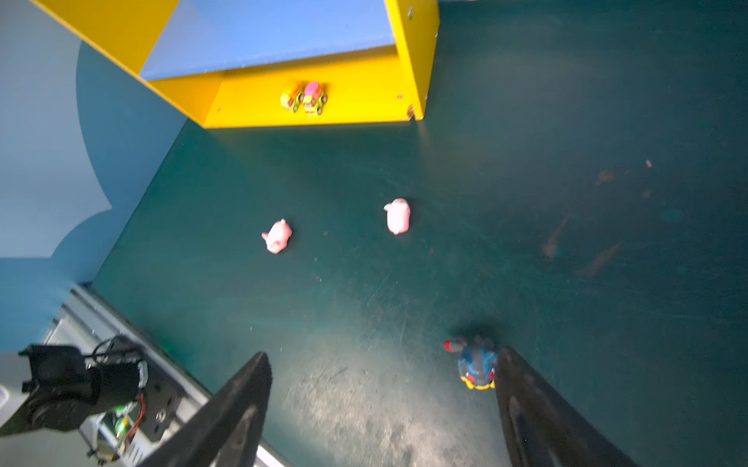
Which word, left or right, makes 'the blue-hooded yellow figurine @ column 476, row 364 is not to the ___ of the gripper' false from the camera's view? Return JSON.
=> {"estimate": "right"}
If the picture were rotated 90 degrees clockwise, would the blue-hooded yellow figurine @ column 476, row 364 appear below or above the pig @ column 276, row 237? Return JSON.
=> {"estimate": "below"}
